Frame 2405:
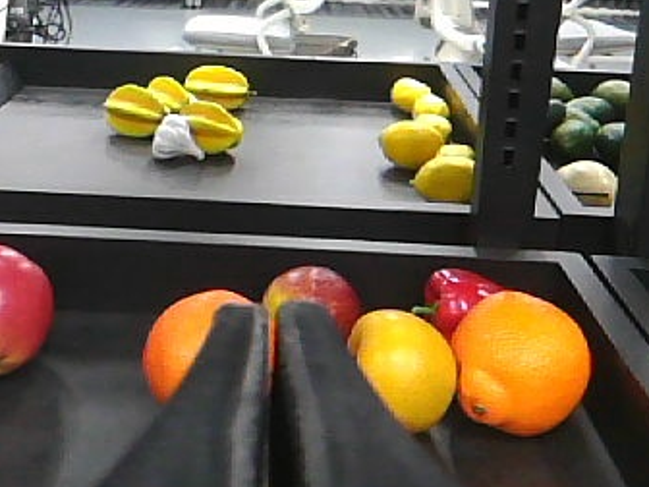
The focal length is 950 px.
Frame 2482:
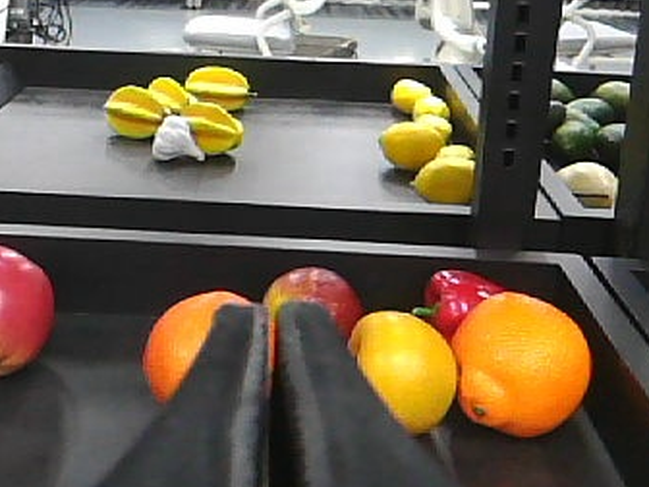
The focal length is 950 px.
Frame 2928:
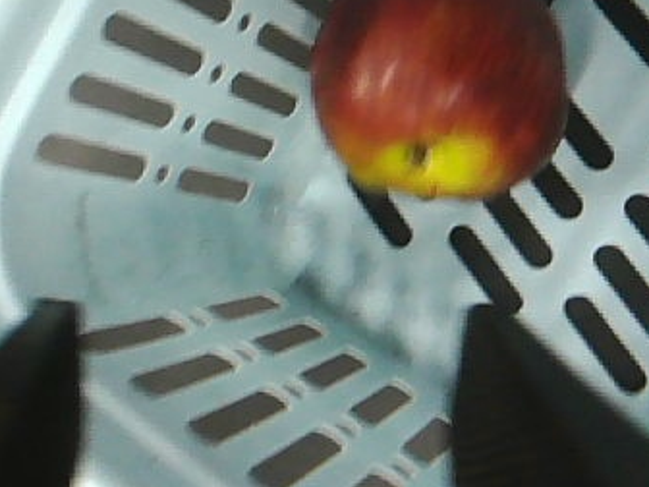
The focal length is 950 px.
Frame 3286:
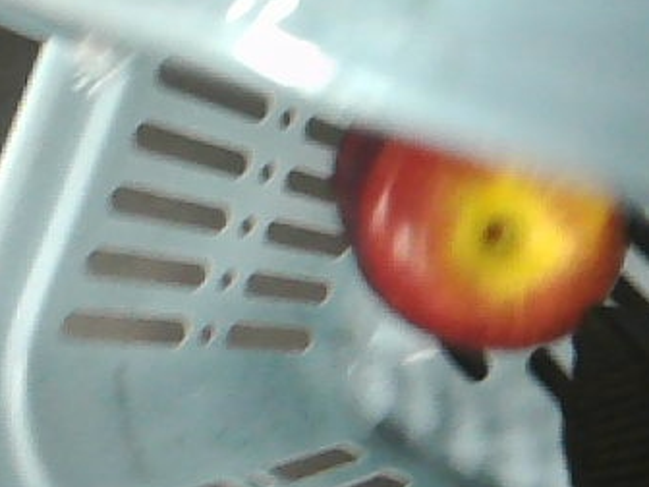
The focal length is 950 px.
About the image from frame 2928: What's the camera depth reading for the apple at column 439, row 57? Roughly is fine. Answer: 24 centimeters from the camera.
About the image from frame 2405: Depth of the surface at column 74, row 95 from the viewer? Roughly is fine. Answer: 154 centimeters.
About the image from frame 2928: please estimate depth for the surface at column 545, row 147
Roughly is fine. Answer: That's 26 centimeters.
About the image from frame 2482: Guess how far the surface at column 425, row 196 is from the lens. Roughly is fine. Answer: Its depth is about 112 centimeters.
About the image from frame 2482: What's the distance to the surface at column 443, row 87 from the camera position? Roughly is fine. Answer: Maybe 149 centimeters.
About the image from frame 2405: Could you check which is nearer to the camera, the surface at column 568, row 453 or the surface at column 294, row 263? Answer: Looks like the surface at column 568, row 453.
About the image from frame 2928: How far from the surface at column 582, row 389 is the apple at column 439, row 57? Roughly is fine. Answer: roughly 15 centimeters
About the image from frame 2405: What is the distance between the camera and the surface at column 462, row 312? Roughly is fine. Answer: About 75 centimeters from the camera.
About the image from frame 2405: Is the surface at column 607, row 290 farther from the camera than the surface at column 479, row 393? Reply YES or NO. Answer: YES
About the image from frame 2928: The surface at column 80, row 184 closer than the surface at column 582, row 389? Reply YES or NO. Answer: NO
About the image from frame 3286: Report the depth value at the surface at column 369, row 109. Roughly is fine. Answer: About 8 centimeters.
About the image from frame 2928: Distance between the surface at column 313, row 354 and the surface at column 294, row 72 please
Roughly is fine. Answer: Just about 9 centimeters.
